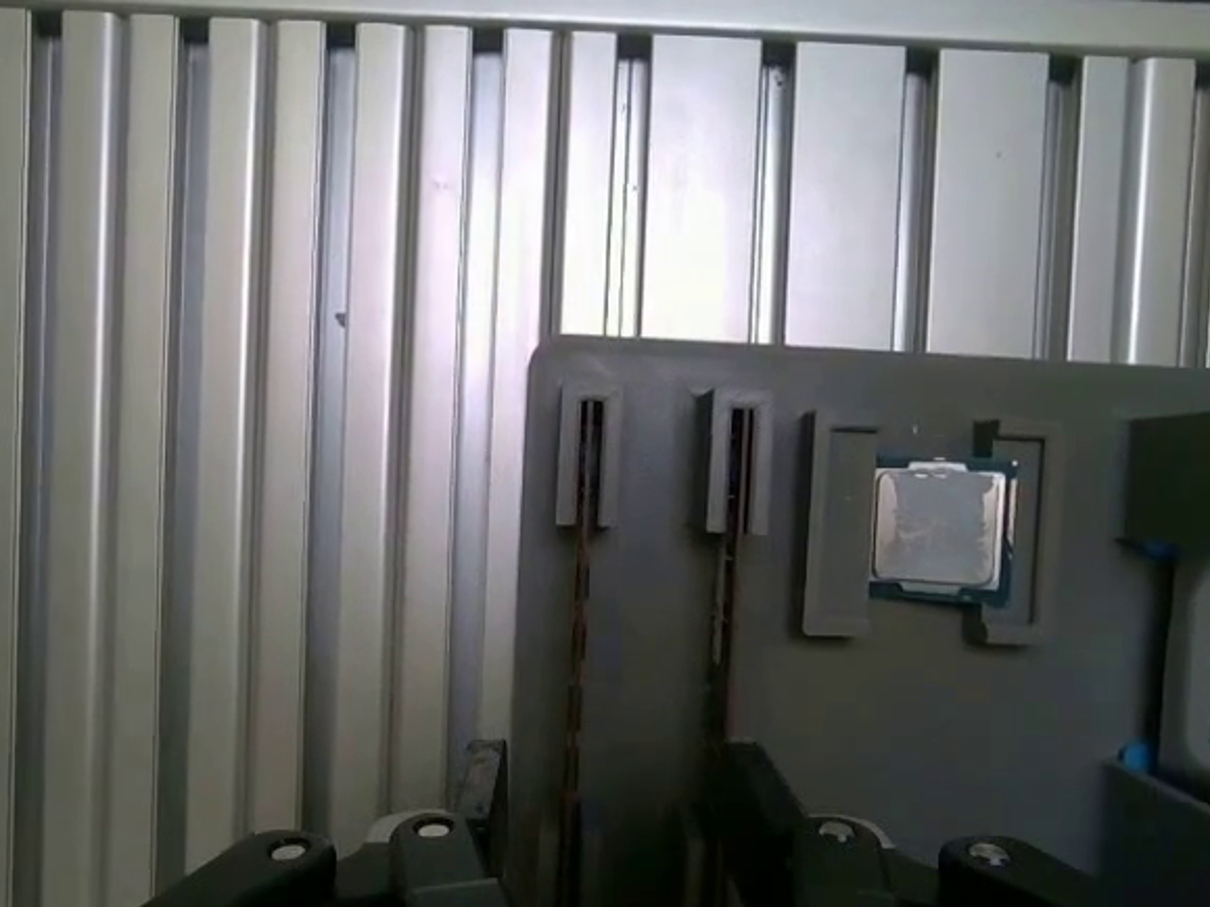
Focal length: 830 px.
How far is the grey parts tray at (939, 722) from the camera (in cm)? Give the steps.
Real size ≈ 17.2 cm
Opposite edges: (516, 641), (1157, 674)
Size in the image = sqrt((1157 - 516)^2 + (674 - 641)^2) = 642 px
Distance = focal length * real size / size in the image = 830 * 17.2 / 642 = 22.2 cm
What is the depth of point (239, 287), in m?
0.220
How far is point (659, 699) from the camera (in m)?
0.219
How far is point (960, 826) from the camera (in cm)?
22.0
